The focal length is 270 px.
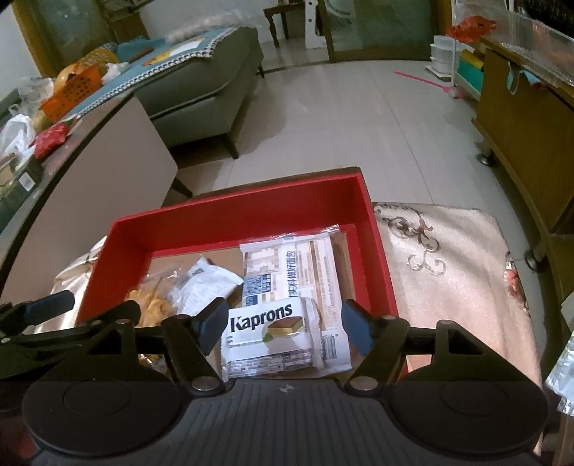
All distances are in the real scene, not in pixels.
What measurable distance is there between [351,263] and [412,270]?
60 millimetres

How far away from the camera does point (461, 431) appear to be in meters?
0.034

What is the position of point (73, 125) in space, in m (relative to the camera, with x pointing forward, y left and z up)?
(0.465, 0.538, 0.295)

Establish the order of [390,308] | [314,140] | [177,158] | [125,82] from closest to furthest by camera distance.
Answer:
[390,308]
[125,82]
[314,140]
[177,158]

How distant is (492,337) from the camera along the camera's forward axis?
0.174 meters

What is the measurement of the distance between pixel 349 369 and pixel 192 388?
15.6cm

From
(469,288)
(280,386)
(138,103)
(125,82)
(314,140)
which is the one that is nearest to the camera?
(280,386)

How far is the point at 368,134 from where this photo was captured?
82.0cm

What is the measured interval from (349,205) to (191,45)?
0.696 meters

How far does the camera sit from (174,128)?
725 mm

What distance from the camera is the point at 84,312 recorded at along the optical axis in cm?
20.5

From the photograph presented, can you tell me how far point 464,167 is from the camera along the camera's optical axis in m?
0.643

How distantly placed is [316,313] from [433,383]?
0.153m

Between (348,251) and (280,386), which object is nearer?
(280,386)

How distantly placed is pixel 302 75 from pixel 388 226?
1361mm

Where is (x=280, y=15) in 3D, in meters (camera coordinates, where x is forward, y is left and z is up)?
(1.871, 0.059, 2.174)

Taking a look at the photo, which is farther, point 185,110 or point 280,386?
point 185,110

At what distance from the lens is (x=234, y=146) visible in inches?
33.89

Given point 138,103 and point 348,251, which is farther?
point 138,103

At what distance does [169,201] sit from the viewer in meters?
0.792

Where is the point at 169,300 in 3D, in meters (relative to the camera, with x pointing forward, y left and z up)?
(0.234, 0.112, -0.055)

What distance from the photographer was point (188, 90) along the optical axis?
2.052ft

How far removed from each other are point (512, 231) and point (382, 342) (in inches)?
26.70
